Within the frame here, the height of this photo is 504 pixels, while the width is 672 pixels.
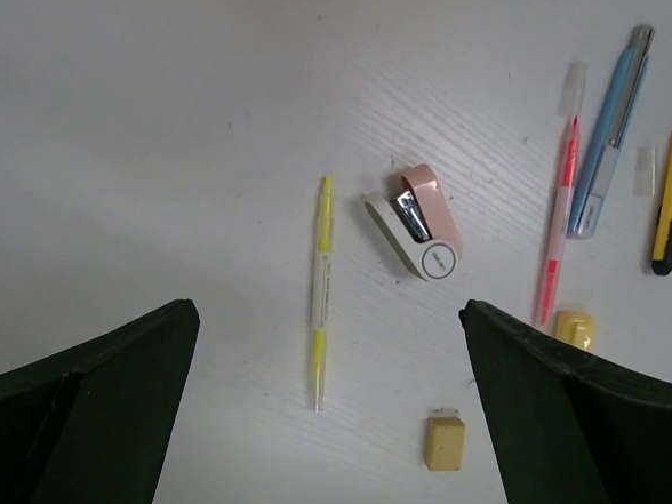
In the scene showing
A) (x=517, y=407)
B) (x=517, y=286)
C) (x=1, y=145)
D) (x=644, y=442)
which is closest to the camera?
(x=644, y=442)

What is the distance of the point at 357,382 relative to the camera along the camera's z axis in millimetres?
287

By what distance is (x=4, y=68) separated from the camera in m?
0.238

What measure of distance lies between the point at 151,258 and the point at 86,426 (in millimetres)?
184

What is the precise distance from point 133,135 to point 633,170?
0.317 metres

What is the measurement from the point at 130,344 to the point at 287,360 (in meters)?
0.180

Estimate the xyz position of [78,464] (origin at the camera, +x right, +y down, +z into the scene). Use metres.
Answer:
(-0.049, 0.041, 0.085)

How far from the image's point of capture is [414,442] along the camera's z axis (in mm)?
298

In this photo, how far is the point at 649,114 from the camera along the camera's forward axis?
0.958 feet

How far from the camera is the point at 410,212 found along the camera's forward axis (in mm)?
257

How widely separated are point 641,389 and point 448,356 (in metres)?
0.228

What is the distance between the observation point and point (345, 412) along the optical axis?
289mm

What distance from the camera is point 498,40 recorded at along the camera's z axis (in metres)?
0.272

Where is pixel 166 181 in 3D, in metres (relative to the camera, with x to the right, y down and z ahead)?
(-0.096, -0.040, 0.256)

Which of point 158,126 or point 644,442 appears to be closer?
point 644,442

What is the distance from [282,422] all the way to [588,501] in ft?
0.761

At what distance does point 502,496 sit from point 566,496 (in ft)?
0.913

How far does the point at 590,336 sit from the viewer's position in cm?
29.4

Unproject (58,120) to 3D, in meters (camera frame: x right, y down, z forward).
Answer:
(-0.150, -0.071, 0.244)

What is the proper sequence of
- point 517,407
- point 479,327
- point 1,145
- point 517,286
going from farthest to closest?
point 517,286
point 1,145
point 479,327
point 517,407

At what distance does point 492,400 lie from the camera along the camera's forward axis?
121mm

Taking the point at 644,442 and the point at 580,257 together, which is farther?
the point at 580,257

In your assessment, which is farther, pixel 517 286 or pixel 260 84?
pixel 517 286
